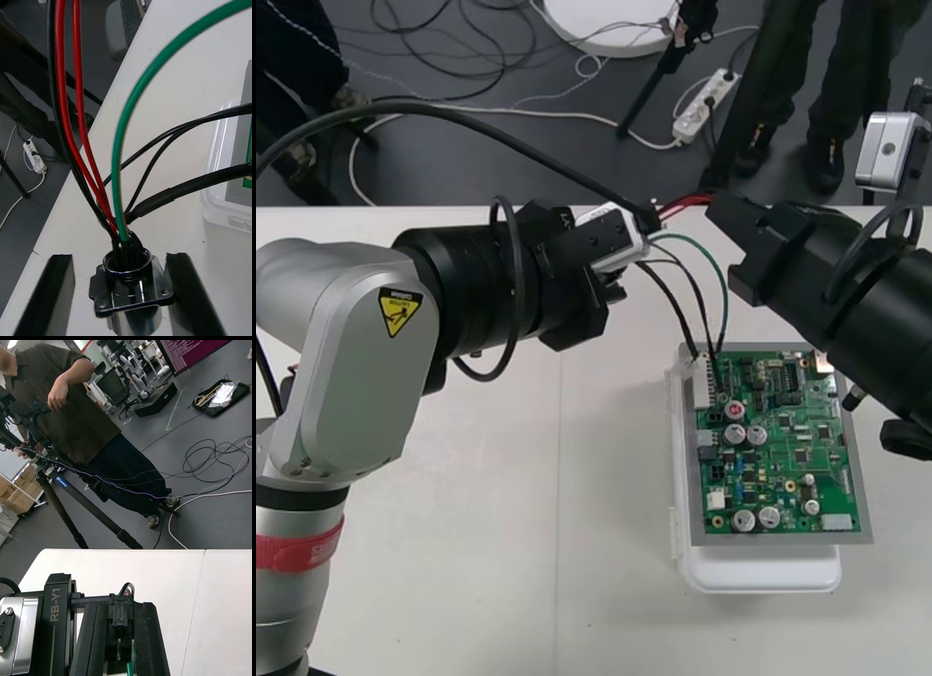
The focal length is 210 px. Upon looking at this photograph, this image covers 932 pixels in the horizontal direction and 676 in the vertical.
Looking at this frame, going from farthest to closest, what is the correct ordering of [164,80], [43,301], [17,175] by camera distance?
[17,175], [164,80], [43,301]

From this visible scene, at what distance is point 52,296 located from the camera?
0.079 metres

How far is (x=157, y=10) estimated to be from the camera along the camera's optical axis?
1.875 ft

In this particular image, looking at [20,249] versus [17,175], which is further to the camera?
[17,175]

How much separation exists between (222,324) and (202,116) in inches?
12.27

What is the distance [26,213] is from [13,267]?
0.983 ft

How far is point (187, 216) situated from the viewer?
1.008ft

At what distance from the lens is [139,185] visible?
34.4 cm

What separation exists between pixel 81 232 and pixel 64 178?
1.004 m

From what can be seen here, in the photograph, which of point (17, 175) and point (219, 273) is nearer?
point (219, 273)

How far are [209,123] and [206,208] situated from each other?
20.3 cm

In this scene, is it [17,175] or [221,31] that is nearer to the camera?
[221,31]

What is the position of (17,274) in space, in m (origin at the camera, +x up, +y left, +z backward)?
(-0.580, 0.579, -1.100)

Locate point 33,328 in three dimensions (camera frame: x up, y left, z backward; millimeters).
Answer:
(-52, 29, -66)

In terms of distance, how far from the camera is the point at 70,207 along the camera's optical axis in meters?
0.373

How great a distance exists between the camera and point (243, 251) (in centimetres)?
26.7

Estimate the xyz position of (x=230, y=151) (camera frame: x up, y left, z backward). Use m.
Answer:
(0.016, -0.110, -0.214)

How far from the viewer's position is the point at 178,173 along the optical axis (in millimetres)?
342

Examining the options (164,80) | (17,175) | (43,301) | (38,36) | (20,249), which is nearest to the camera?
(43,301)

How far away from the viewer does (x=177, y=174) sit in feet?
1.119

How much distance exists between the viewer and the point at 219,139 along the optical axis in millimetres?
234

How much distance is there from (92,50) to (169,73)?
5.153 ft

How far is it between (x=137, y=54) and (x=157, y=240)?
44.4 cm
